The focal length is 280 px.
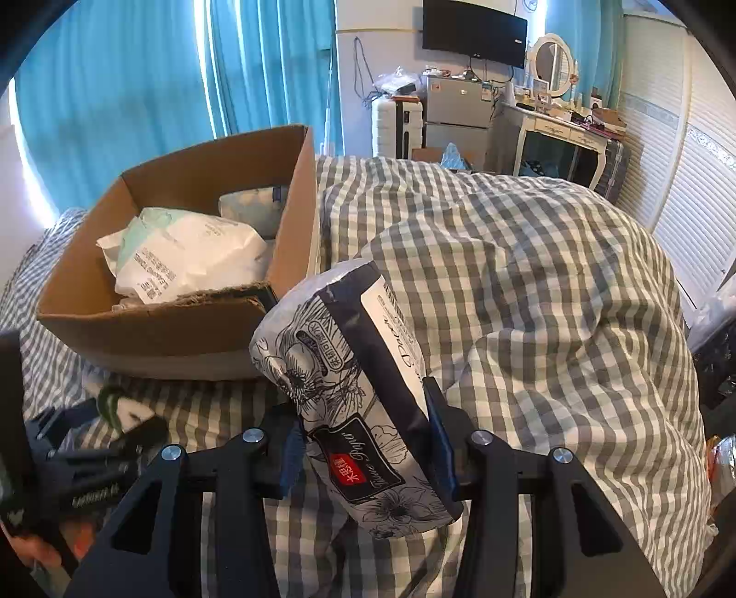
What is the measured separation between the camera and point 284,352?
8.5 cm

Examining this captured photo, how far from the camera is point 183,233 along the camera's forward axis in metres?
0.172

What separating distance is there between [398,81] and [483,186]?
1.367 meters

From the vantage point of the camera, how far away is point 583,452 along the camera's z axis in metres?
0.103

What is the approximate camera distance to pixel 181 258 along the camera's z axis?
0.163m

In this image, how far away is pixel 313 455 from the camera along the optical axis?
91 millimetres

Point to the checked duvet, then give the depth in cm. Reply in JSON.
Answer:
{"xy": [529, 285], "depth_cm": 17.5}

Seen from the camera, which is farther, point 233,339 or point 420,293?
point 420,293

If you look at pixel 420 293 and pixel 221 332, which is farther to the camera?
pixel 420 293

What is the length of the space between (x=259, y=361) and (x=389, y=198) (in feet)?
0.776

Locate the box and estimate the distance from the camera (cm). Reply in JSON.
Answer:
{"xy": [152, 331], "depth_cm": 10.2}

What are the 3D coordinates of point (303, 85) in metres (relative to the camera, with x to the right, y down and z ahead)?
(-0.439, -1.498, 1.428)

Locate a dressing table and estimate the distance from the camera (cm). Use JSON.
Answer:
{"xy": [561, 124], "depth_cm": 108.4}

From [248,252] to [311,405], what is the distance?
0.140 meters

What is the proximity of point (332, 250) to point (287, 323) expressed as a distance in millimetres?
158

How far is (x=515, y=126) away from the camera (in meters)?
1.243

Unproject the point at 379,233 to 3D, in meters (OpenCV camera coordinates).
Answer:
(0.009, -0.065, 0.240)

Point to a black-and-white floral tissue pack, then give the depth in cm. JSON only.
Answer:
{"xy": [359, 400], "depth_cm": 8.3}

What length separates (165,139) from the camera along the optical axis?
3.378ft

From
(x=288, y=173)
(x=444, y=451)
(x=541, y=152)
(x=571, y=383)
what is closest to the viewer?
(x=444, y=451)

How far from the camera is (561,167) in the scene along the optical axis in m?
1.485
